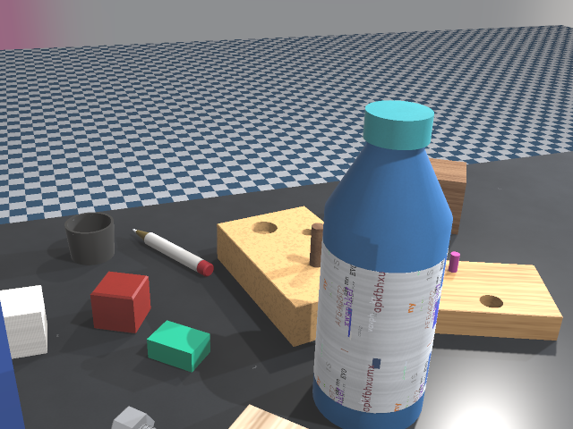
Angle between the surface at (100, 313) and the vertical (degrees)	0
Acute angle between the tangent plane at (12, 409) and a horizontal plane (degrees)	90
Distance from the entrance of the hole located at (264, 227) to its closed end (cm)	0.8
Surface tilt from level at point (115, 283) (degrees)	0
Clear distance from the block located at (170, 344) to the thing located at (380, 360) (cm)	6.5
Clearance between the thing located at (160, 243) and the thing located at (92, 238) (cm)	2.1
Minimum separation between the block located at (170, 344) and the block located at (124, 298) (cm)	1.9
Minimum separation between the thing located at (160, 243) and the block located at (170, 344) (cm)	7.0
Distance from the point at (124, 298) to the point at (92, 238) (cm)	8.8
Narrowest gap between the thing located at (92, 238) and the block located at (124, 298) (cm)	5.4
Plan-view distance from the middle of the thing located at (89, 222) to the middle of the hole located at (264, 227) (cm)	12.6
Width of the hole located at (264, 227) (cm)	1.9
